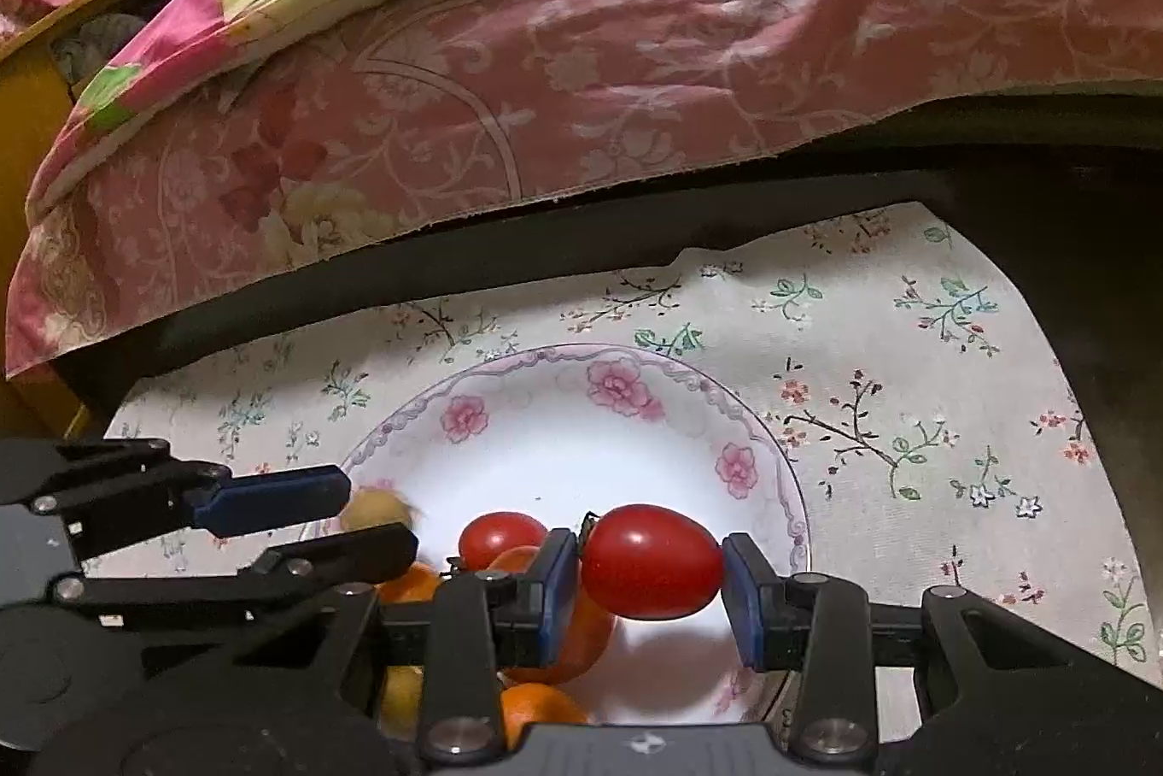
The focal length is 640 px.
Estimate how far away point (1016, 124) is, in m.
0.246
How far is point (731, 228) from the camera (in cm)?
29.0
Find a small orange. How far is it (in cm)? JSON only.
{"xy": [523, 702], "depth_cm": 14.9}
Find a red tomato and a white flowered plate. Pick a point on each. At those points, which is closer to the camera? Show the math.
Red tomato: pixel (651, 562), depth: about 13.6 cm
White flowered plate: pixel (557, 436), depth: about 24.3 cm
Comparison: 13.6 < 24.3
Answer: red tomato
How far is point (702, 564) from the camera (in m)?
0.138
